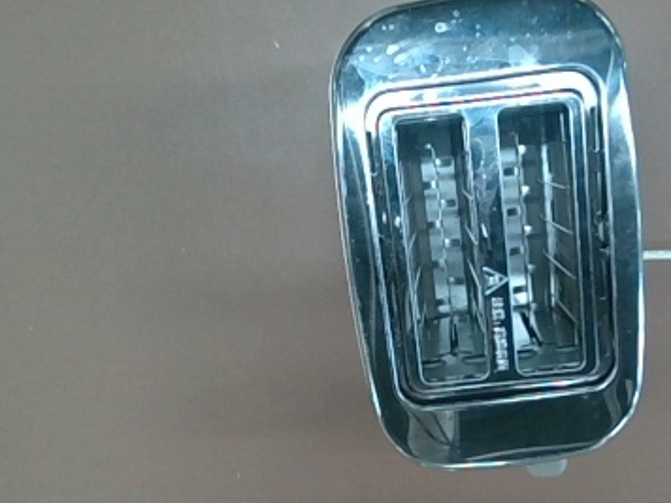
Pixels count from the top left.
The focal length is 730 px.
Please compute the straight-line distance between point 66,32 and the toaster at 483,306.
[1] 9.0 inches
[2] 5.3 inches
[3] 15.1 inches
3
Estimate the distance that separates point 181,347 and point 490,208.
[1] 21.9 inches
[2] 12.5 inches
2
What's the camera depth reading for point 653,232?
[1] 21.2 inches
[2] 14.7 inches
1
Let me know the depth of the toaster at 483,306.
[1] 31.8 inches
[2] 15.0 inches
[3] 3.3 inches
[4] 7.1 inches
2
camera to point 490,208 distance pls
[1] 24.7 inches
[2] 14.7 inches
2
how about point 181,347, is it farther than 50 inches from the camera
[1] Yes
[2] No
2
